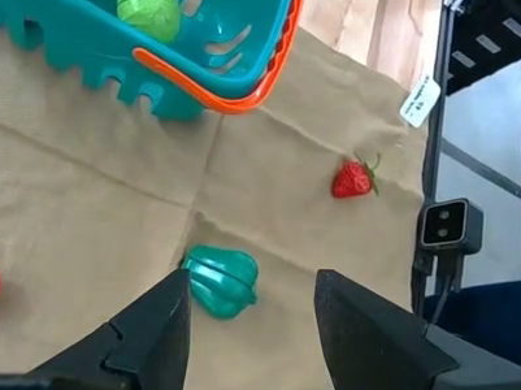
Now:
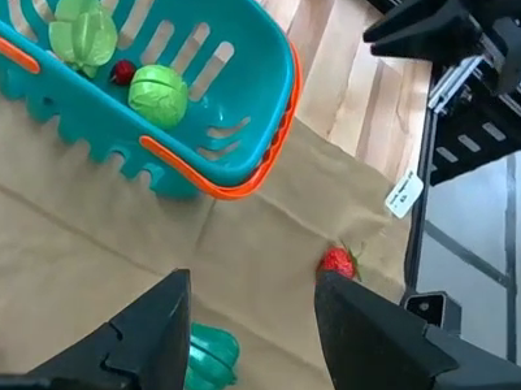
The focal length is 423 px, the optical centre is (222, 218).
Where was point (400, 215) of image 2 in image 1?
[417, 124]
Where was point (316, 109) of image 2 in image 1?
[321, 16]
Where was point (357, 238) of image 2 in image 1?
[373, 150]
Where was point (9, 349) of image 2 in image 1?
[27, 284]
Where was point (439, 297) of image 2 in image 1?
[460, 204]
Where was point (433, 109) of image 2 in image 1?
[449, 7]
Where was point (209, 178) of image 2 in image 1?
[212, 90]
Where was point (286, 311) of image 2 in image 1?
[303, 230]
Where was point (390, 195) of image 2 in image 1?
[405, 104]
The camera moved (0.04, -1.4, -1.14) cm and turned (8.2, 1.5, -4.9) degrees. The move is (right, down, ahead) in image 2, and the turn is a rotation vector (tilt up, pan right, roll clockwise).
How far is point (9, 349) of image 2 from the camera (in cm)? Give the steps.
Same point in image 1: (27, 284)
Lens distortion: small
Corrected for the turn = (27, 284) rotated by (-8.2, -1.5, 4.9) degrees = (-1, 331)
Parallax in y = 331 − 349 = -18 px
Pixels from centre = 331 − 218 = 113 px
Depth = (focal length × move down − pixels from centre × move ahead) / parallax = (423 × (-1.4) − 113 × (-1.14)) / (-18) = (-592.2 − (-128.82)) / (-18) = -463.38 / (-18) = 25.7 cm
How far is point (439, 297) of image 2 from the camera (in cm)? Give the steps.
Same point in image 1: (460, 204)
Lens distortion: small
Corrected for the turn = (460, 204) rotated by (-8.2, -1.5, 4.9) degrees = (445, 284)
Parallax in y = 284 − 297 = -13 px
Pixels from centre = 284 − 218 = 66 px
Depth = (focal length × move down − pixels from centre × move ahead) / parallax = (423 × (-1.4) − 66 × (-1.14)) / (-13) = (-592.2 − (-75.24)) / (-13) = -516.96 / (-13) = 39.8 cm
